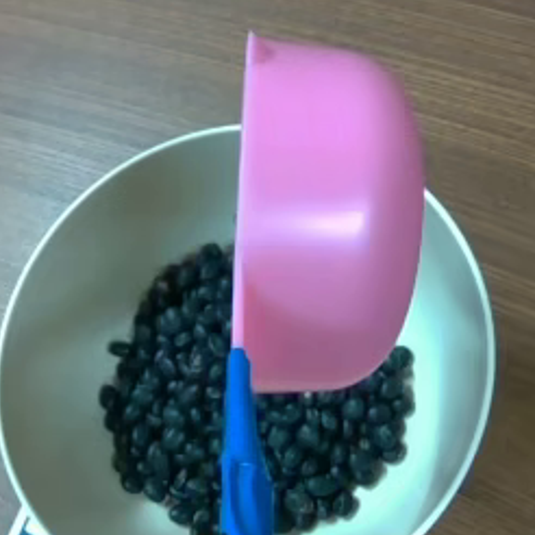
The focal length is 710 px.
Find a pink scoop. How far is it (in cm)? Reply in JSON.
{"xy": [331, 194], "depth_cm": 11.7}
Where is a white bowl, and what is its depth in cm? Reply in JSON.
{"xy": [157, 207], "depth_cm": 27.6}
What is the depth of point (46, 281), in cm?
26.2
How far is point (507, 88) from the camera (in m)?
0.35
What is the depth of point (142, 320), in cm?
29.1
